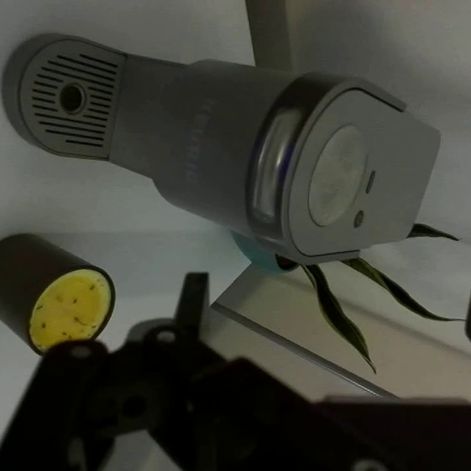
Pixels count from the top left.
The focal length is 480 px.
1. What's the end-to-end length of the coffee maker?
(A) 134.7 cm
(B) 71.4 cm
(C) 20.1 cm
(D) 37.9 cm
(D)
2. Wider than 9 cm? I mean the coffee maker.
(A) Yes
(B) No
(A)
